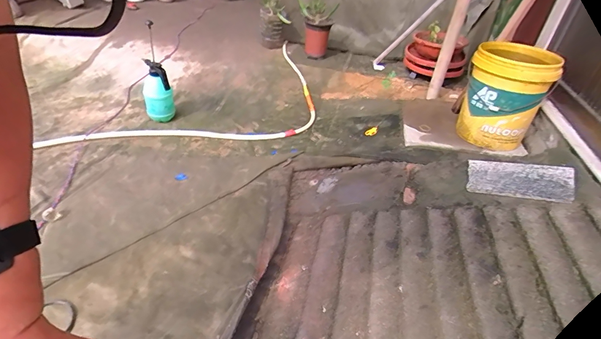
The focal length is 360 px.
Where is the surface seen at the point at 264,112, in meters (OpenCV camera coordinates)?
(-0.181, -0.289, 1.819)

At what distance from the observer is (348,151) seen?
1475 mm

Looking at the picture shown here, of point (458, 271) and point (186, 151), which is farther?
point (186, 151)

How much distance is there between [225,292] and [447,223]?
0.646 metres

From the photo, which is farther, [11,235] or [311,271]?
[311,271]

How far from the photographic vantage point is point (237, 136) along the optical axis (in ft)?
5.413

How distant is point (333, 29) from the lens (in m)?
2.345

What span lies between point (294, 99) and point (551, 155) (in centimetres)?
116.2

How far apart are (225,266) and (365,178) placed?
58.2cm

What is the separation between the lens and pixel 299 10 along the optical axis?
2.321 metres

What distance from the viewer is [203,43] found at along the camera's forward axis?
2316mm

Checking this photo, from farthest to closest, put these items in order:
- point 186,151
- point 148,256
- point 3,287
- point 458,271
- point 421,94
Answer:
point 421,94, point 186,151, point 148,256, point 458,271, point 3,287

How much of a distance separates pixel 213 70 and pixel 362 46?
94.0 centimetres

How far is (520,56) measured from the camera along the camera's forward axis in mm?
1105

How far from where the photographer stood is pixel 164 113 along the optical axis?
1.665m

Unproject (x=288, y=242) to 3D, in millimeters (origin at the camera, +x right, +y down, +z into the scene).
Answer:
(-38, 231, 1136)

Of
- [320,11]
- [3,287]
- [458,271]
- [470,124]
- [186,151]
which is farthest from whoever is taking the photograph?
[320,11]

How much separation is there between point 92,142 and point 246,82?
0.862 meters

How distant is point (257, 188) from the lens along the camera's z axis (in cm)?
137.2

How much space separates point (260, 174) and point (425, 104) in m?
0.819

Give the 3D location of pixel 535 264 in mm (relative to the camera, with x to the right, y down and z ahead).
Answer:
(534, 217, 821)

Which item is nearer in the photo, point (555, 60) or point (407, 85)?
point (555, 60)

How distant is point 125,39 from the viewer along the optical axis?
2331mm
